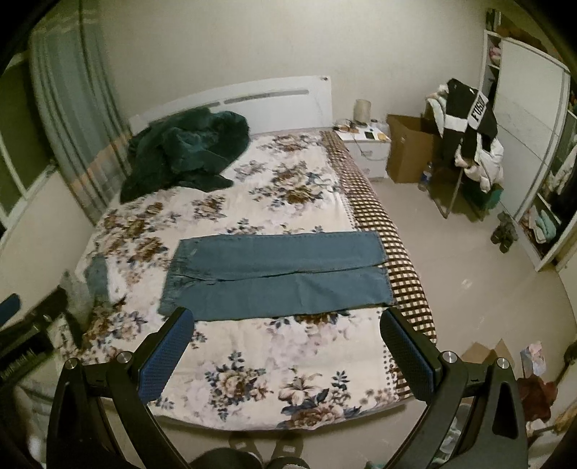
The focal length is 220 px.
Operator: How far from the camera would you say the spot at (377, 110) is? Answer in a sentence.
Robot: The spot at (377, 110) has a depth from the camera of 1.64 meters.
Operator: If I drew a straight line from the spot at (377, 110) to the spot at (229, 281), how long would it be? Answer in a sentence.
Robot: Measured in 3D, the distance from the spot at (377, 110) to the spot at (229, 281) is 1.91 meters.
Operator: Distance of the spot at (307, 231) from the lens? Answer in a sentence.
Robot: The camera is separated from the spot at (307, 231) by 0.91 meters.
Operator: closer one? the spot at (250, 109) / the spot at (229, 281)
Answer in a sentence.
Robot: Of the spot at (250, 109) and the spot at (229, 281), the lower depth value goes to the spot at (229, 281).
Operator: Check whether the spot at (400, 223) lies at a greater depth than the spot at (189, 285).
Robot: Yep
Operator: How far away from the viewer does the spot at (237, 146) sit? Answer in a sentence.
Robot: From where the picture was taken, the spot at (237, 146) is about 1.44 meters away.
